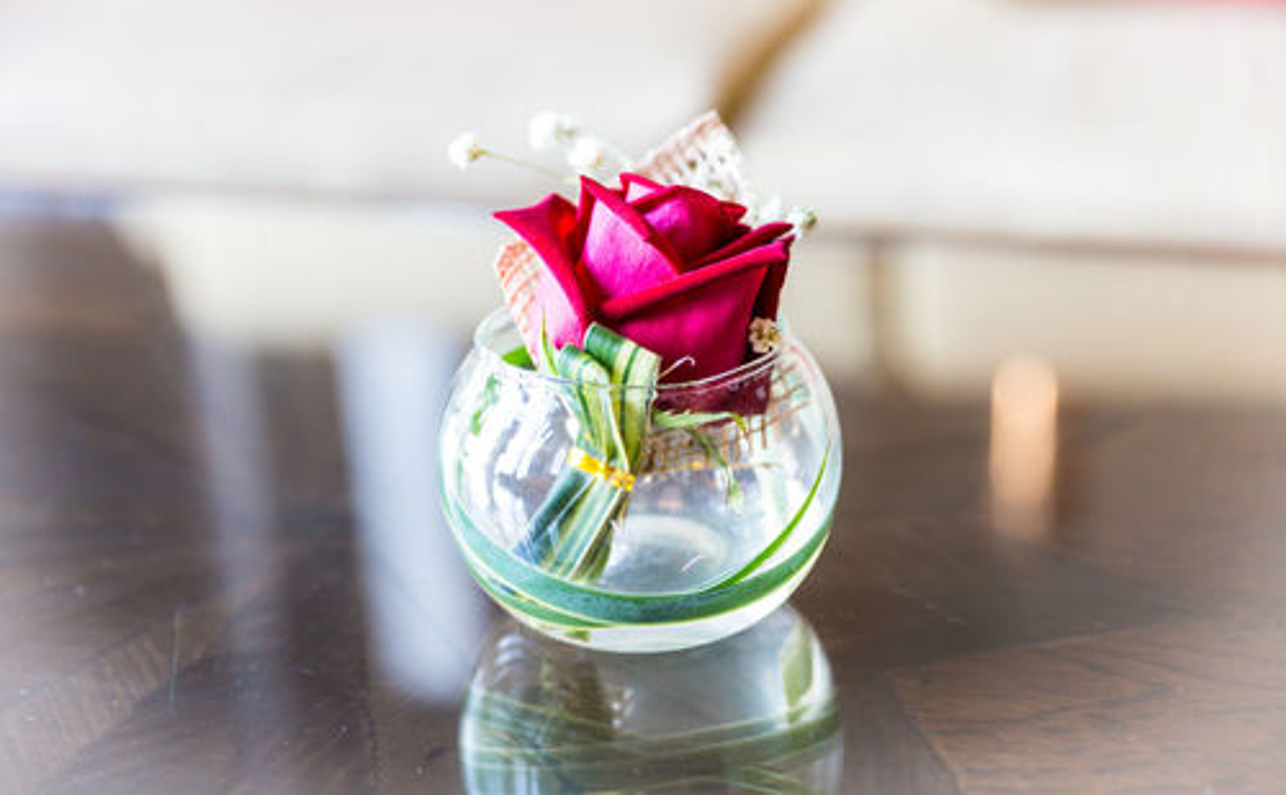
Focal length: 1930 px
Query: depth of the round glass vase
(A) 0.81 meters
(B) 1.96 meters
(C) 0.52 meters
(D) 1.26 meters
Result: C
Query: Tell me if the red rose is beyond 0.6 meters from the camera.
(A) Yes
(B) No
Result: B
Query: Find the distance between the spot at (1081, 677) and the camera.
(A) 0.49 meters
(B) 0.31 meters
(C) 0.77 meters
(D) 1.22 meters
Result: A
